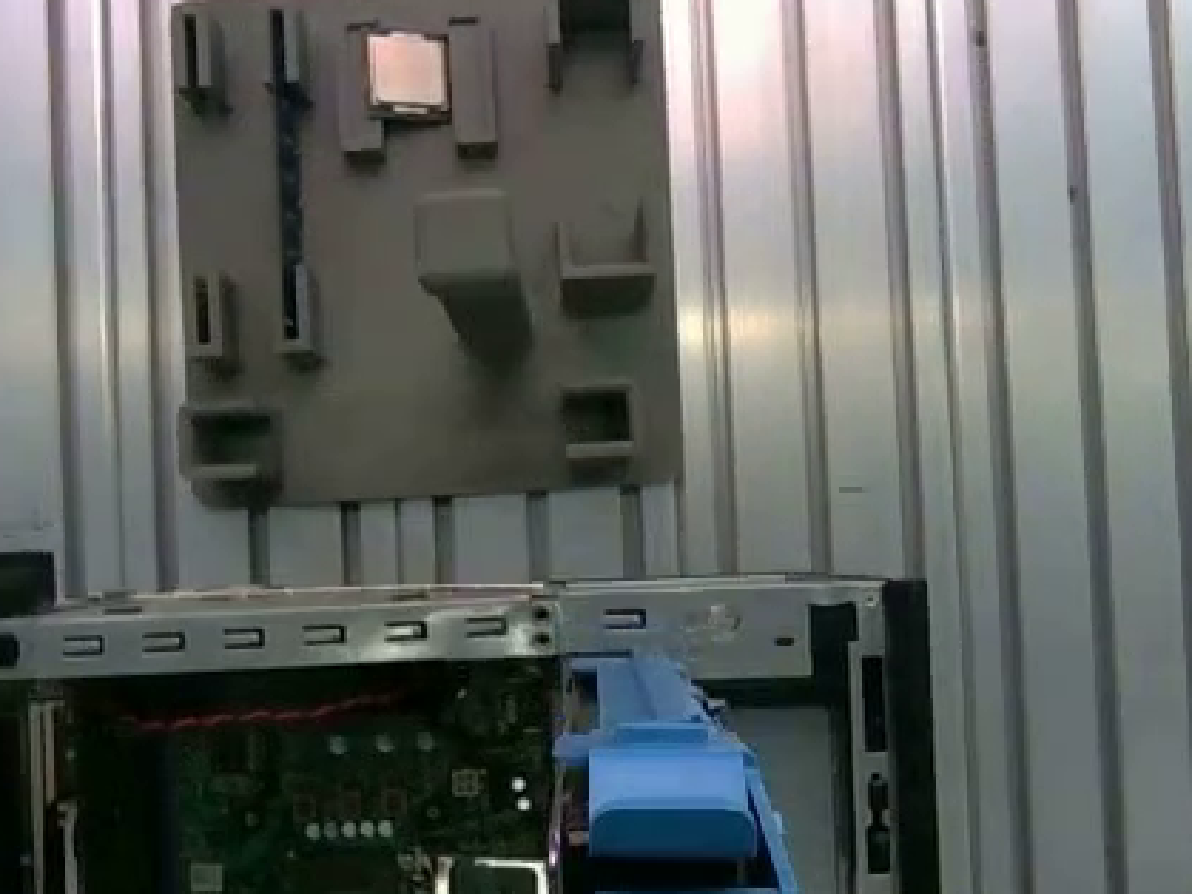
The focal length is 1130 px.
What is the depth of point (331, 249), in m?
0.48
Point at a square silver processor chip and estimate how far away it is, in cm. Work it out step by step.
Pixel: (408, 66)
Opposite edges: (408, 32), (408, 115)
Size in pixels = 115 - 32 = 83 px
Real size ~ 3.5 cm
Distance from the camera = focal length * real size / size in pixels = 1130 * 3.5 / 83 = 47.7 cm
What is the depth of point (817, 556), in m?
0.48
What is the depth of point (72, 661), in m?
0.31
